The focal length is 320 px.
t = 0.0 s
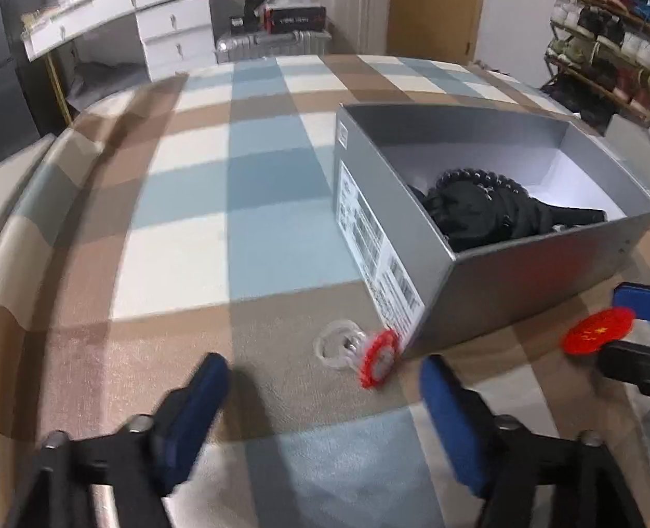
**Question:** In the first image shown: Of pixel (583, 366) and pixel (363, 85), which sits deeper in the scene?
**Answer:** Farther: pixel (363, 85)

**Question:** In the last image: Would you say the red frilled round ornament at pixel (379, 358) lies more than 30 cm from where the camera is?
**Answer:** no

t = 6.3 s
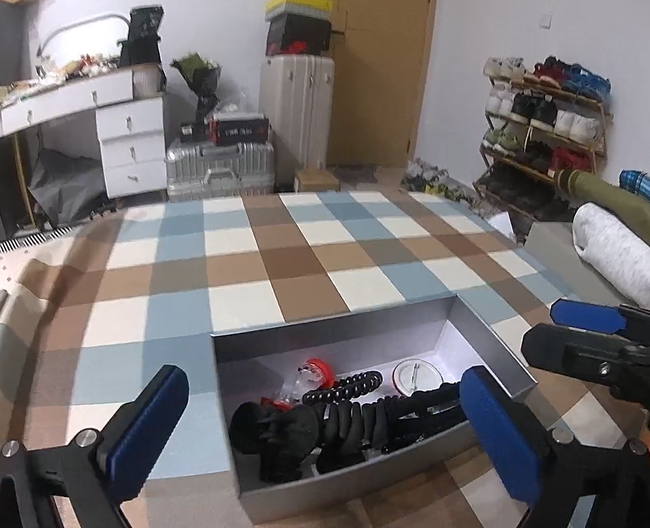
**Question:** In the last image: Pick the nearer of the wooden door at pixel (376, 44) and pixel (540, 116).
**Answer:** Pixel (540, 116) is closest.

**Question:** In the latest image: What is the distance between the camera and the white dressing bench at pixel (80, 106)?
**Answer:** Approximately 98.9 cm.

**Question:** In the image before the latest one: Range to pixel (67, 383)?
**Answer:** Estimated at 10.6 cm.

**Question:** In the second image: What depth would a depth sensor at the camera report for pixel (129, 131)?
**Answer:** It's 118.5 cm away.

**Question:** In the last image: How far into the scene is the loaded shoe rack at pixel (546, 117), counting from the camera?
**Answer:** Roughly 104.9 cm from the viewpoint.

